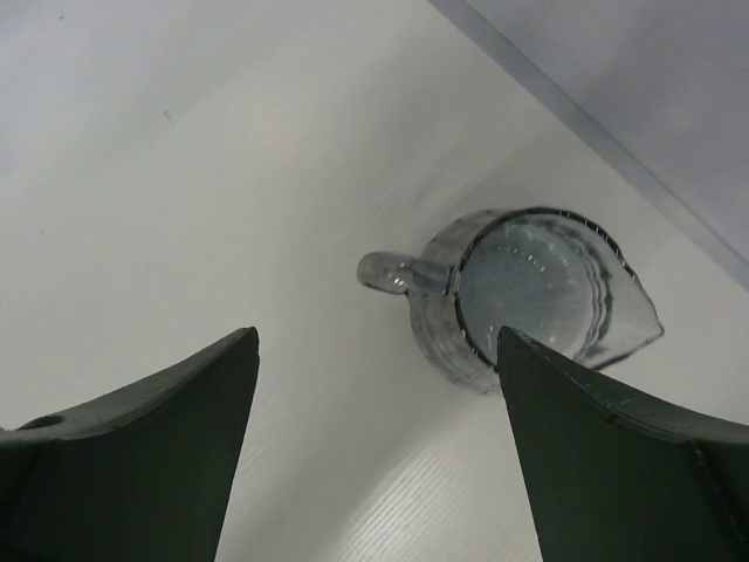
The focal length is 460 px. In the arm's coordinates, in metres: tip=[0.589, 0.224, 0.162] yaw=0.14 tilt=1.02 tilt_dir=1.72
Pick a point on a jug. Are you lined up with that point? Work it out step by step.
Jug: at (540, 269)
Spot straight below the gripper: (383, 339)
Gap right in the image ≈ 0.096 m
Gap up in the image ≈ 0.040 m
Image right, in the arm's axes = (cos(yaw), sin(yaw)) = (cos(0.14), sin(0.14)) = (0.990, 0.140)
Image up, in the arm's axes = (-sin(yaw), cos(yaw)) = (-0.140, 0.990)
Move = gap right × image right + gap up × image up = 0.096 × (0.990, 0.140) + 0.040 × (-0.140, 0.990) = (0.089, 0.053) m
New position = tip + move = (0.589, 0.224) + (0.089, 0.053) = (0.678, 0.277) m
Distance to move = √(0.089² + 0.053²) = 0.104 m
Lined up (within 0.02 m)? 0.104 ≥ 0.02, so no
